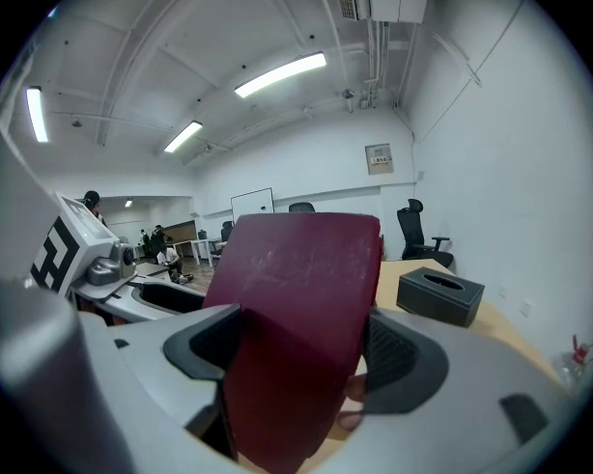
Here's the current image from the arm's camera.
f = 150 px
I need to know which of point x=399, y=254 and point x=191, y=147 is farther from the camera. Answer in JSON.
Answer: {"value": "point x=191, y=147"}
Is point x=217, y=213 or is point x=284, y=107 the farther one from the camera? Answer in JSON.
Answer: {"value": "point x=217, y=213"}
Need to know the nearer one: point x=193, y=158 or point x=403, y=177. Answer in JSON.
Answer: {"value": "point x=403, y=177"}
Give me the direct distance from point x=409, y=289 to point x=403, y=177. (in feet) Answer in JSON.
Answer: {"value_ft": 8.5}
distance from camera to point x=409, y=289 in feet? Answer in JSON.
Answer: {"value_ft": 1.0}
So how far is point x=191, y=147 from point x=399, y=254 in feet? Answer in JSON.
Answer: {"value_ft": 17.7}
